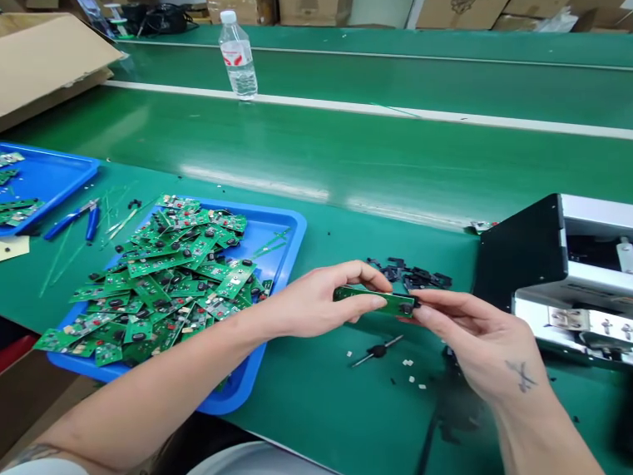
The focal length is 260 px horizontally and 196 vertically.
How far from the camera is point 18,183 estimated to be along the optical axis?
1.557 ft

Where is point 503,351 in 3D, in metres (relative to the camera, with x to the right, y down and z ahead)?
(0.148, 0.120, 0.242)

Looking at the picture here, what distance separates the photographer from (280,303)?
9.49 inches

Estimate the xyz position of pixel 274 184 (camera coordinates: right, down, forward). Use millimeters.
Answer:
(-83, -138, 497)

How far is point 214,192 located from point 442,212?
0.413 meters

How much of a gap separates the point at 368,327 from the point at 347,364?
0.062 m

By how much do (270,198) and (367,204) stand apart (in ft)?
0.582

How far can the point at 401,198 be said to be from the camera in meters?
0.493

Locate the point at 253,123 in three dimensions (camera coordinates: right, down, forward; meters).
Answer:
(-0.161, -0.389, 0.626)

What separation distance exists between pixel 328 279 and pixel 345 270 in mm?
24

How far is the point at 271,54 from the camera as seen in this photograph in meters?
1.022

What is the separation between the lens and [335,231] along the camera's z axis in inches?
17.35

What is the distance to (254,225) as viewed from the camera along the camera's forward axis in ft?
1.413

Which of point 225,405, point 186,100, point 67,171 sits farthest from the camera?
point 186,100

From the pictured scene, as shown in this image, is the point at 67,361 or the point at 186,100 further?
the point at 186,100

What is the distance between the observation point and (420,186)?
51.2 centimetres

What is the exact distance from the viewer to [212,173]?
1.657ft

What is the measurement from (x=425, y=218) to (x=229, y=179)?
14.72 inches

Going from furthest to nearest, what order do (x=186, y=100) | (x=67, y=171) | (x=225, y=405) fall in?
(x=186, y=100) > (x=67, y=171) > (x=225, y=405)

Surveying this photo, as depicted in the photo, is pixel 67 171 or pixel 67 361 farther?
pixel 67 171

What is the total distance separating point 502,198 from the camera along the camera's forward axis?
0.507 metres

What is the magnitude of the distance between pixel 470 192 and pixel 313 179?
28.7 centimetres
